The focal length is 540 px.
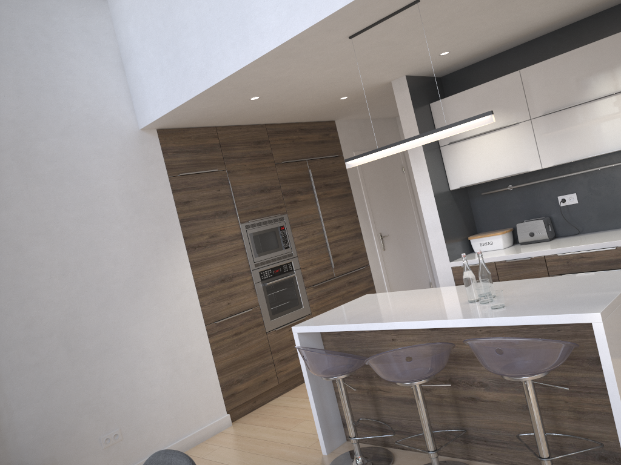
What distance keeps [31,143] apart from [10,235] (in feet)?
2.13

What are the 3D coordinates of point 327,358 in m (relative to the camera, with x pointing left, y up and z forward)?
(-0.10, -0.70, 2.98)

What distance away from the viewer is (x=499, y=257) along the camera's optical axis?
4.31m

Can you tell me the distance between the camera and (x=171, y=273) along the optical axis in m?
4.25

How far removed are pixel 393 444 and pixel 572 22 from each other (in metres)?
3.41

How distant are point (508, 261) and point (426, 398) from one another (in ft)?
5.42

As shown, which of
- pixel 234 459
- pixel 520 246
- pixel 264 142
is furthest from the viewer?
pixel 264 142

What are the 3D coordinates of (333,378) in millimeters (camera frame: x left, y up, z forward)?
(-130, -837, 3085)

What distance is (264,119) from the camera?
501 cm

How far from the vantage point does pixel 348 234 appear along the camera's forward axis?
5.82 meters

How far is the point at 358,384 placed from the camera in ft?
11.2

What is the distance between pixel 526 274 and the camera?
4186 millimetres

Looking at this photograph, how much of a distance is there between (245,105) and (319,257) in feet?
5.97

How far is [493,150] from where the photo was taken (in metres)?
4.48

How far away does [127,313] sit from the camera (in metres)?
3.94

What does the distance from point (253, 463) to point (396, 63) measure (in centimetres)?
307

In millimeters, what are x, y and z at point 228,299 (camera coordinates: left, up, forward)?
(697, -572, 4592)

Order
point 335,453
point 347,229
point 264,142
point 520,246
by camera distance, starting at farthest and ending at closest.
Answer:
1. point 347,229
2. point 264,142
3. point 520,246
4. point 335,453

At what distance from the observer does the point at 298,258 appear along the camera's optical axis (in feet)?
17.2

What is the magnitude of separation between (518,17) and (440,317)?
226cm

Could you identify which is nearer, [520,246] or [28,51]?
[28,51]

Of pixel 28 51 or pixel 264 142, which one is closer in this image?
pixel 28 51

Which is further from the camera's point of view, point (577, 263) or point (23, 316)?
point (577, 263)
